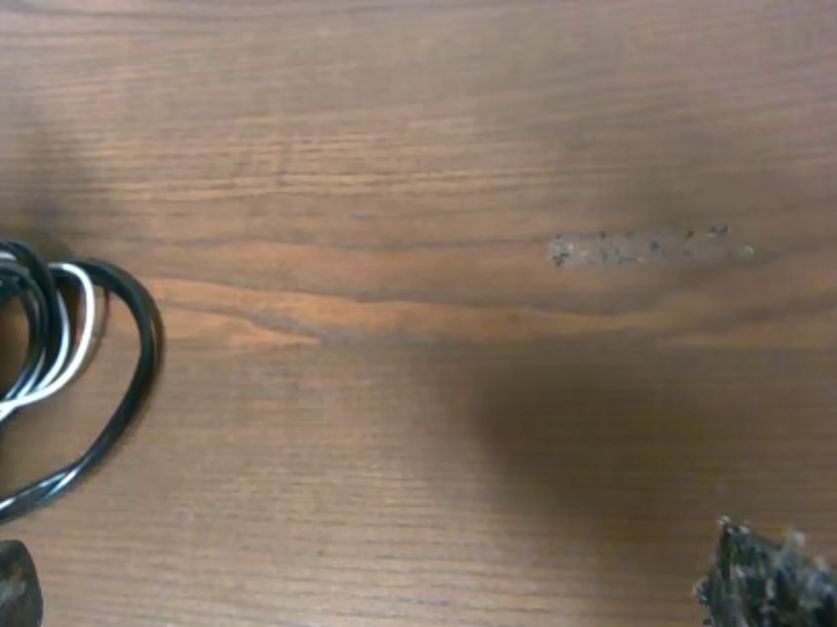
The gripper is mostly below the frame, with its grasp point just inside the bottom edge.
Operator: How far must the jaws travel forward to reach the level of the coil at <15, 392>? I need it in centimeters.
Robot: Around 19.3 cm forward.
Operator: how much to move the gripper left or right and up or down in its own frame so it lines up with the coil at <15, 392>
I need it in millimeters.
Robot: It's 155 mm to the left and 62 mm down.
